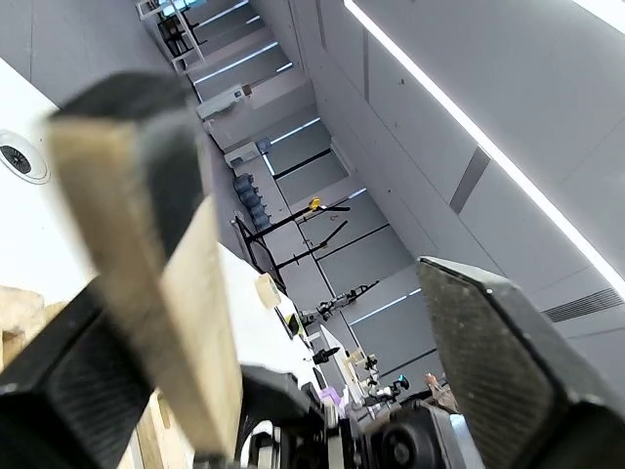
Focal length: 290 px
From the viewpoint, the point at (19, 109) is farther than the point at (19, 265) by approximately 0.07 m.
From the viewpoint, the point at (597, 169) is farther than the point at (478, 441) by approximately 1.53 m.
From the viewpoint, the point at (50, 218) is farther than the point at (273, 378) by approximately 0.14 m.
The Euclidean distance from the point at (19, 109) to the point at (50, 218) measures 0.13 m.
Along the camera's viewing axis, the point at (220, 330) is 0.08 m out.
